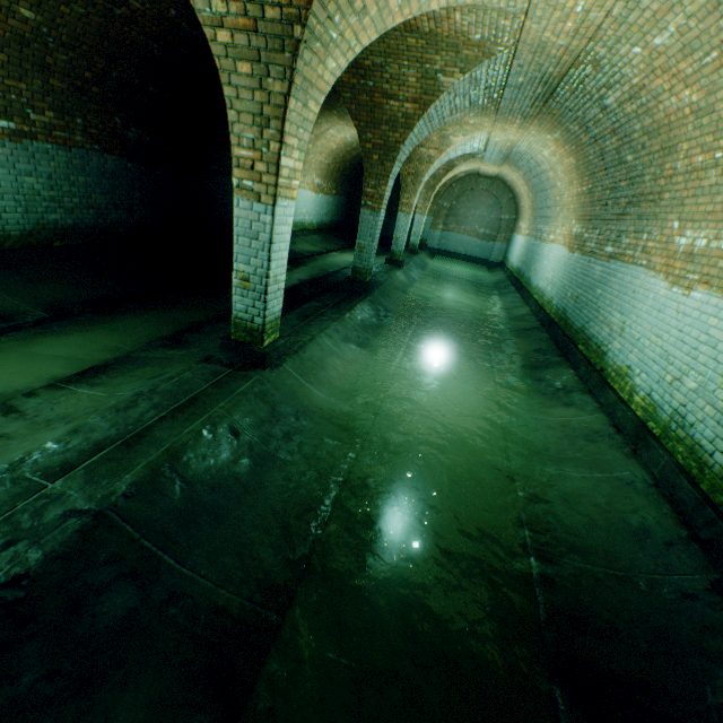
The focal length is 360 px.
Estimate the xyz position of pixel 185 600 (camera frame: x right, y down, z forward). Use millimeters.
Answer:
(-1048, 1425, 2156)

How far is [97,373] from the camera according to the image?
13.7 ft

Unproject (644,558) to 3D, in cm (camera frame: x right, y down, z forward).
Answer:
(234, 163, 299)

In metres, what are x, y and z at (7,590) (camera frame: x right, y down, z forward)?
(-1.74, 1.13, 1.78)

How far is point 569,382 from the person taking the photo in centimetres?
604

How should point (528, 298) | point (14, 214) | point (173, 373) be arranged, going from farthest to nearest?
point (528, 298)
point (14, 214)
point (173, 373)

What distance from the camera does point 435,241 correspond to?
71.7 feet

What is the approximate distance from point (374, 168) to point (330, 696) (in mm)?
8305

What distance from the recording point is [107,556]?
2.13 metres

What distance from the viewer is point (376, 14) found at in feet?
11.0

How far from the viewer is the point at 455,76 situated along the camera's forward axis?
235 inches

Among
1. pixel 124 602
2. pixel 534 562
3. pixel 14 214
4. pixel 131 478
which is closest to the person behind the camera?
pixel 124 602

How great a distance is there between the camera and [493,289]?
1457 cm

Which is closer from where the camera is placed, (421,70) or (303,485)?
(303,485)

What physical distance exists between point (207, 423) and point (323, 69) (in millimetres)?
3430

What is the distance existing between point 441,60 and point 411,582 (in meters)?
7.18

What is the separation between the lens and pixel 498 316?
414 inches

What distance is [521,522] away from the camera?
3354 mm

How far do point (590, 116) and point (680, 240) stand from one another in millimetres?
3341

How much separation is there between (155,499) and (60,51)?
720cm

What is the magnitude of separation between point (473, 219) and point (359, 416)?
66.3 ft

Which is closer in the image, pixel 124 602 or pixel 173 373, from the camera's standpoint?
pixel 124 602

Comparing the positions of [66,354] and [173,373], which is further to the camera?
[66,354]
